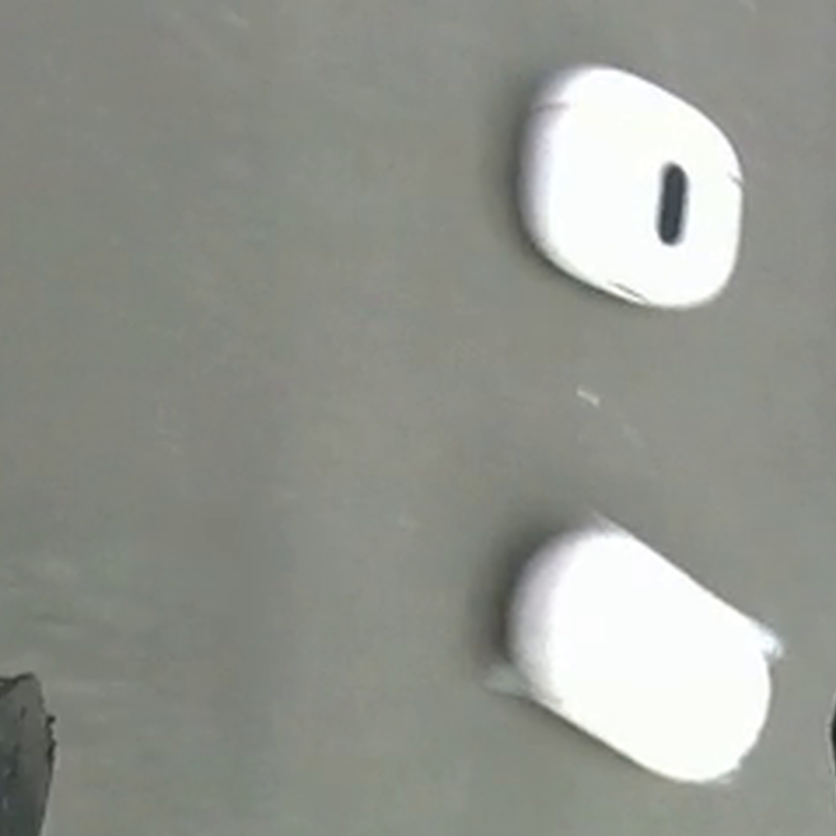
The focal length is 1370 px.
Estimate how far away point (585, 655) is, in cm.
27.2
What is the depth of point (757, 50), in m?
0.347
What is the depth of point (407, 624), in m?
0.268
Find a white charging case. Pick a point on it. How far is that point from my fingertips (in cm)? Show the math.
Where the fingertips would meet: at (435, 710), depth ~ 14.9 cm
White charging case: at (631, 180), depth ~ 28.0 cm
Forward = object depth - fingertip depth = 28.0 - 14.9 = 13.1 cm
Right of the fingertips ~ 4.1 cm
Down from the fingertips ~ -9.2 cm
Total distance = sqrt(forward**2 + right**2 + down**2) = sqrt(13.1**2 + 4.1**2 + (-9.2)**2) = 16.5 cm
